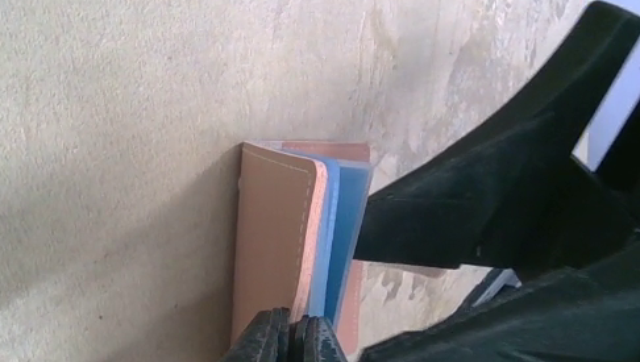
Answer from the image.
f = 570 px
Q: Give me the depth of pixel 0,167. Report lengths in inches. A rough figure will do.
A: Roughly 6 inches.
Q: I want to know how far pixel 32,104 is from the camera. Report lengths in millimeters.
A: Approximately 153 millimeters.
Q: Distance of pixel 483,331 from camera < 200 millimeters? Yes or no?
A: yes
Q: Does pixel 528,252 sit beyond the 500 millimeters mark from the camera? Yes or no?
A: no
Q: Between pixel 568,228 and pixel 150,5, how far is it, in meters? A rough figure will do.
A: approx 0.16 meters
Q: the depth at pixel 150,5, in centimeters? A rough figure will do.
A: 18 centimeters, roughly.
